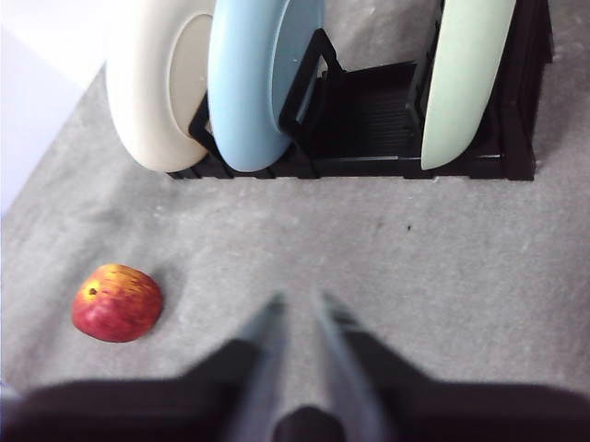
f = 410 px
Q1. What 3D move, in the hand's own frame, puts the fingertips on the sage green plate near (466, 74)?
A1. right: 7.6 centimeters; up: 6.6 centimeters; forward: 8.9 centimeters

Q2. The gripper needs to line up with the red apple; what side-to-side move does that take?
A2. left: 16.5 centimeters

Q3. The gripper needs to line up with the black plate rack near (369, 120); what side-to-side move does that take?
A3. right: 6.3 centimeters

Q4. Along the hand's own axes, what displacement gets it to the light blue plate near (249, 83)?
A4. left: 3.4 centimeters; up: 5.7 centimeters; forward: 17.4 centimeters

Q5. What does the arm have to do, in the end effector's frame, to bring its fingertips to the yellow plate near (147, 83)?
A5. left: 12.7 centimeters; up: 5.3 centimeters; forward: 24.7 centimeters

